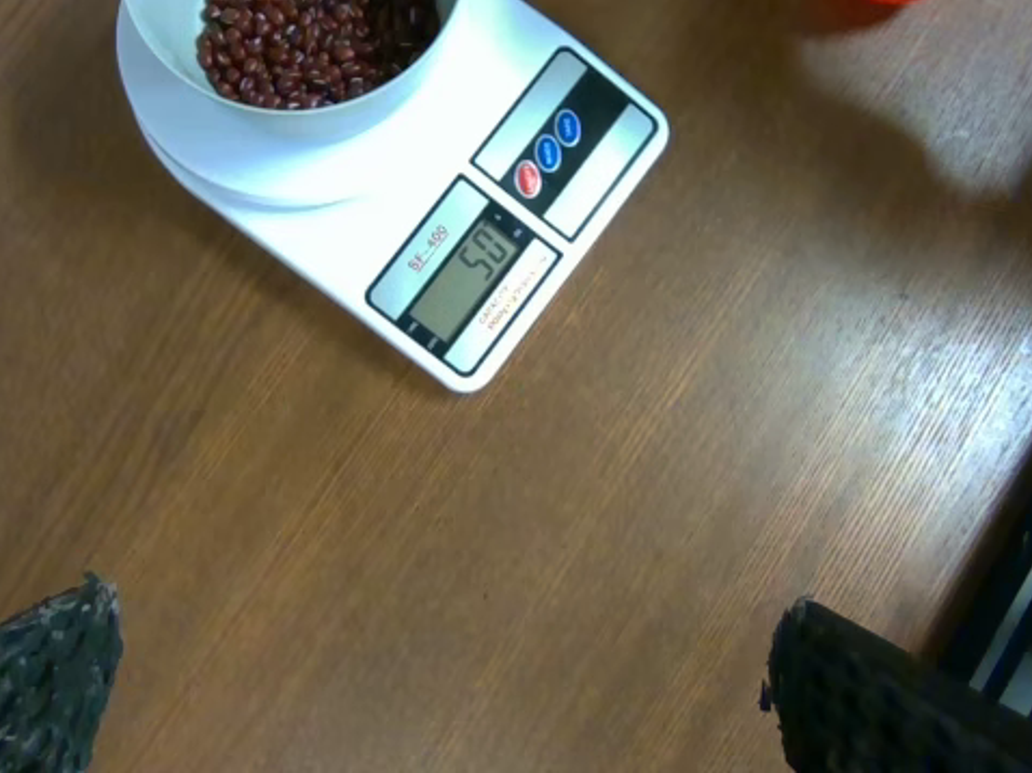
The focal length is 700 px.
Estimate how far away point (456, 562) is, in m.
0.297
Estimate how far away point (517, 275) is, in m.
0.296
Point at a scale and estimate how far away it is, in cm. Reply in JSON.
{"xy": [435, 214], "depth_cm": 29.3}
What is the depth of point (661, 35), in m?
0.327
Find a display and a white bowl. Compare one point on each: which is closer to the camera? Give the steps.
Display: at (482, 258), depth ~ 29.5 cm
White bowl: at (352, 121), depth ~ 25.3 cm
Depths: 25.3 < 29.5
Closer: white bowl
